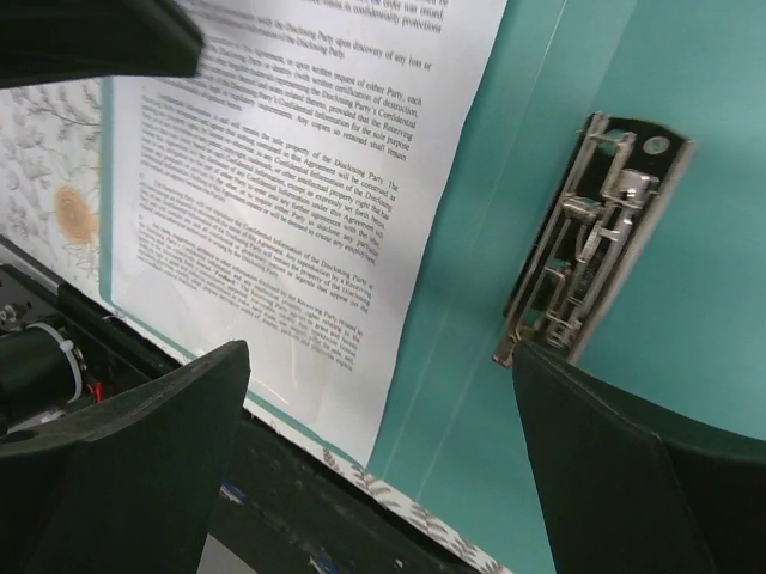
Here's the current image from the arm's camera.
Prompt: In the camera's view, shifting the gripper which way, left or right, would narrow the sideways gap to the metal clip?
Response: right

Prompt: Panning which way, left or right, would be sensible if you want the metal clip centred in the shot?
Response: right

